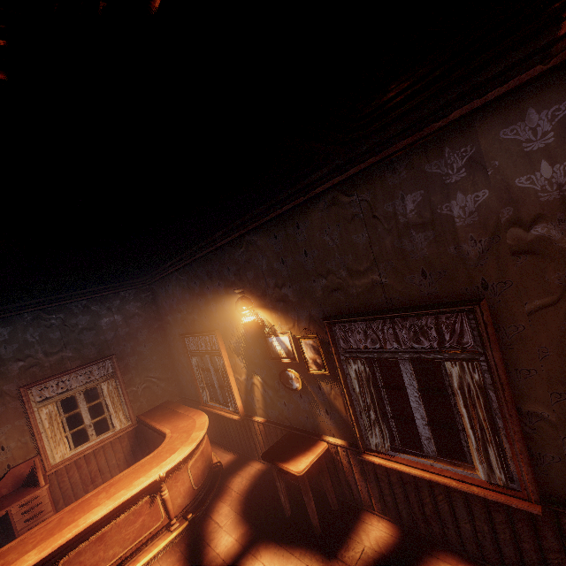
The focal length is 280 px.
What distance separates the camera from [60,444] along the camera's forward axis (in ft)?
17.5

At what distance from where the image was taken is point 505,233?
1986mm

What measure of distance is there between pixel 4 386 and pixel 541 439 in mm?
7491

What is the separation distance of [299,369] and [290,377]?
8.6 inches

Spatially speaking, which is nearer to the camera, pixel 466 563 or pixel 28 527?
pixel 466 563

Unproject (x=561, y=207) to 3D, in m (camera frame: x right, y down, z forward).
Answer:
(1.74, -0.47, 1.77)

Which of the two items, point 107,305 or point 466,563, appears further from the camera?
point 107,305

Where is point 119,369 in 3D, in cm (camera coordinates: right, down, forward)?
(-356, 188, 617)

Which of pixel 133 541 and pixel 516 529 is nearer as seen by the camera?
pixel 516 529

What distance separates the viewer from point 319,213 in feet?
9.93

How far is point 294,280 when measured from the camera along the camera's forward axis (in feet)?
11.5

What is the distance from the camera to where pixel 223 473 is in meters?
5.00

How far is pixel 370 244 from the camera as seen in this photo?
271 cm

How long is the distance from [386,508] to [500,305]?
8.93ft

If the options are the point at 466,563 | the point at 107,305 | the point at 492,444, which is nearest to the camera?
the point at 492,444

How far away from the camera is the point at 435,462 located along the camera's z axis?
2699 millimetres

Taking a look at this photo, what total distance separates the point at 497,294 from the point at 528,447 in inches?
48.0

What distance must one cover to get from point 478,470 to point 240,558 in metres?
2.87

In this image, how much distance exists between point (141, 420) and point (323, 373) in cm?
493

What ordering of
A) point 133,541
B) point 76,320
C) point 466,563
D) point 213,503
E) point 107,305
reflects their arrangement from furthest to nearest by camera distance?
point 107,305 > point 76,320 > point 213,503 > point 133,541 > point 466,563

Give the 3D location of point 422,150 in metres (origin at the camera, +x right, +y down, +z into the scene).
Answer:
(1.10, -1.04, 2.23)

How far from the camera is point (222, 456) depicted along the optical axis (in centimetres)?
552

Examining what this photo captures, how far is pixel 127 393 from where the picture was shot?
6.26 metres
